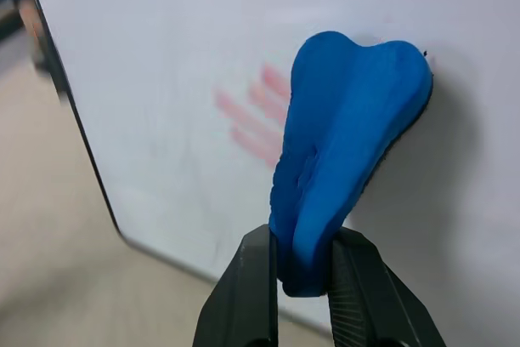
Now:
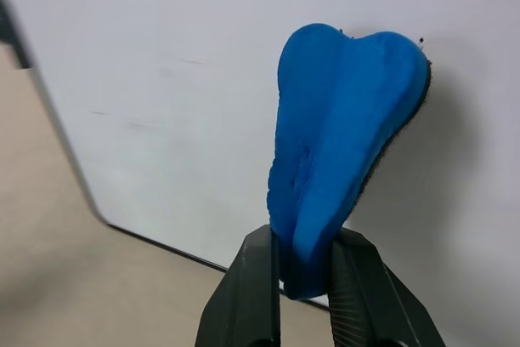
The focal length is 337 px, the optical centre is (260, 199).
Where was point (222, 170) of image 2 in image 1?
[228, 190]
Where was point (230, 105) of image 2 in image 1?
[234, 128]
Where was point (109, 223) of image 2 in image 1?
[128, 241]
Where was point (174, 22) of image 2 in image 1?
[184, 52]
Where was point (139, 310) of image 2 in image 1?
[149, 324]
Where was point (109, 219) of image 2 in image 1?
[127, 236]
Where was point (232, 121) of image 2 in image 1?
[236, 142]
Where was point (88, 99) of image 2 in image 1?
[113, 122]
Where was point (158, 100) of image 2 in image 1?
[171, 123]
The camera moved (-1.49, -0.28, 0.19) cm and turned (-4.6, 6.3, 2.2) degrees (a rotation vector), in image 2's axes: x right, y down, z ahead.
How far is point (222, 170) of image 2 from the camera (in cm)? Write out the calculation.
Same point in image 1: (228, 190)
Lens distortion: small
With the camera's turn undone = (228, 190) rotated by (4.6, -6.3, -2.2) degrees = (189, 164)
Shift in x = 189 − 222 = -33 px
Pixels from centre = 189 − 260 = -71 px
Depth = (focal length × move right − pixels from centre × move ahead) / shift = (337 × (-1.49) − (-71) × 0.19) / (-33) = (-502.13 − (-13.49)) / (-33) = -488.64 / (-33) = 14.8 cm
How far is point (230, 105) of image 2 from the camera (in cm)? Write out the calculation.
Same point in image 1: (234, 128)
Lens distortion: small
With the camera's turn undone = (234, 128) rotated by (4.6, -6.3, -2.2) degrees = (192, 100)
Shift in x = 192 − 230 = -38 px
Pixels from centre = 192 − 260 = -68 px
Depth = (focal length × move right − pixels from centre × move ahead) / shift = (337 × (-1.49) − (-68) × 0.19) / (-38) = (-502.13 − (-12.92)) / (-38) = -489.21 / (-38) = 12.9 cm
